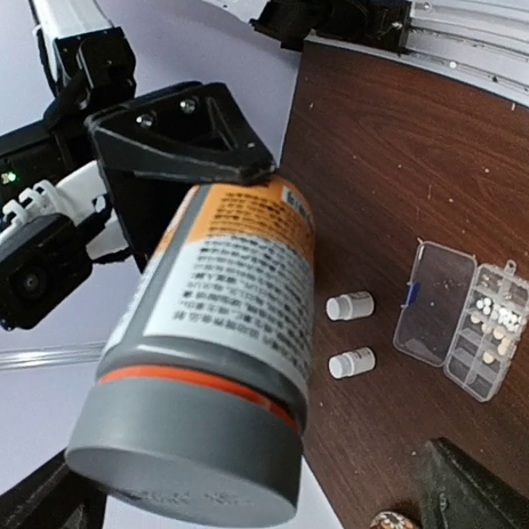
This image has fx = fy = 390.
### For the grey cap at pixel (186,451), what's the left/right correction for the gripper? Measure in centimetres. Leave out the unit. Positive means right.
-1.3

### Please tell me how far I should go up or down in the gripper's frame to center on the grey cap at pixel (186,451). Measure in centimetres. Leave out the unit. Count up as positive.
3.5

